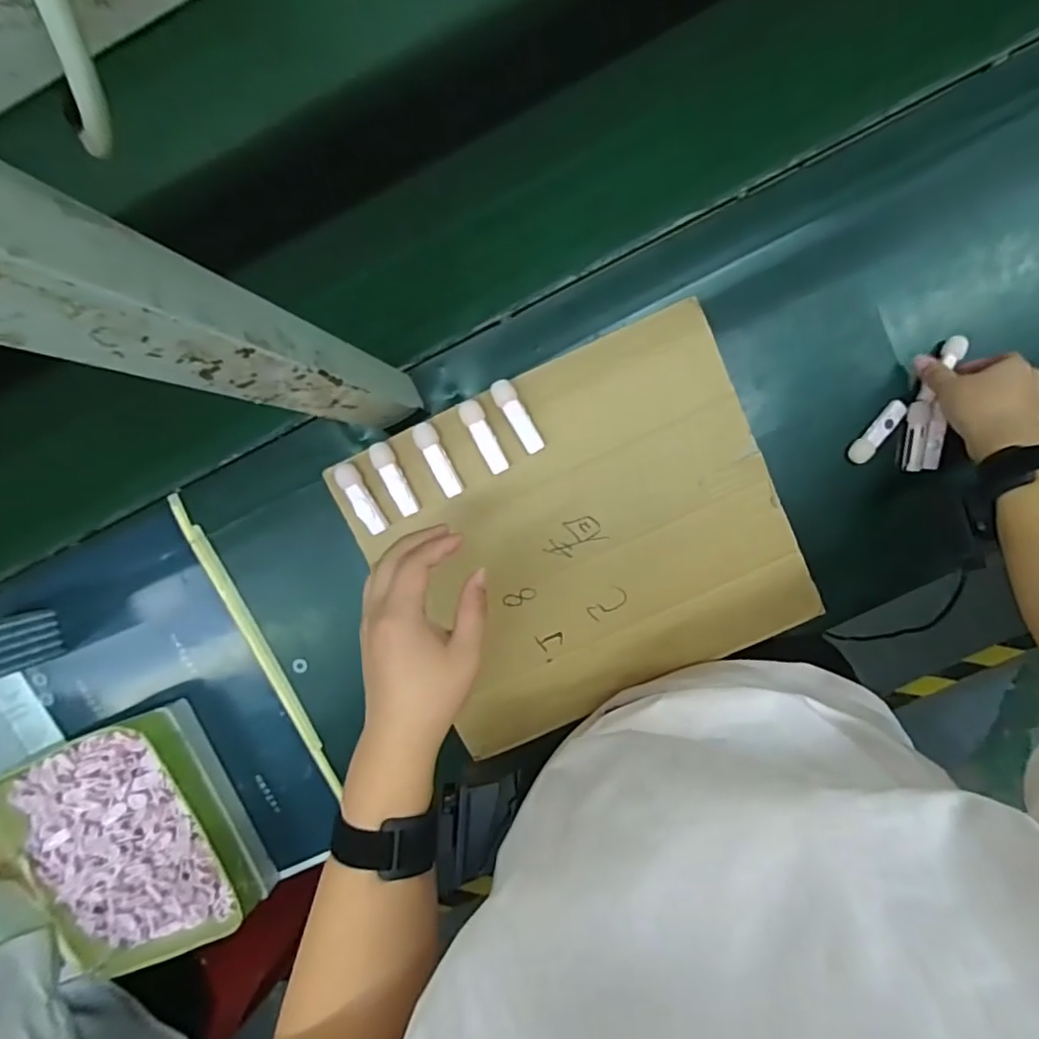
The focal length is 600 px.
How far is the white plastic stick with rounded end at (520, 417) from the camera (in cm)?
49.7
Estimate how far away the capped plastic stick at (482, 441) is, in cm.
49.9
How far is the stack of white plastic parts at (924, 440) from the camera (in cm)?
56.5
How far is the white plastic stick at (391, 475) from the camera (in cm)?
50.6
